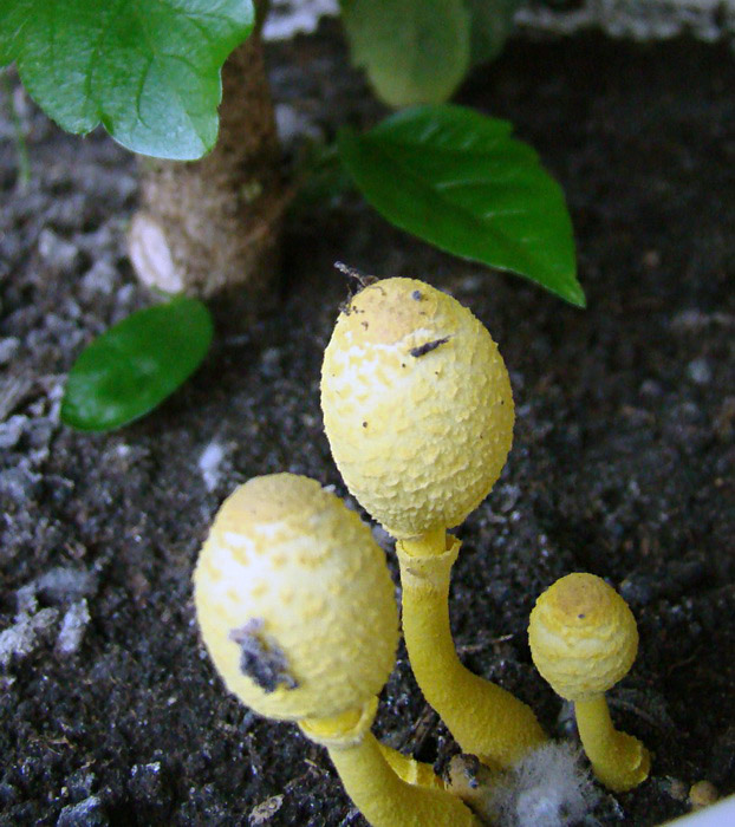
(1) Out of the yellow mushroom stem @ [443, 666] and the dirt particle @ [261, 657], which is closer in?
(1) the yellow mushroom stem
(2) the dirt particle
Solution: 2
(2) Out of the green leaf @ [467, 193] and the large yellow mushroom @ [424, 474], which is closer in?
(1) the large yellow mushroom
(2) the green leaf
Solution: 1
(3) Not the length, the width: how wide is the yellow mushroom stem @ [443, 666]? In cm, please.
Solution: 0.6cm
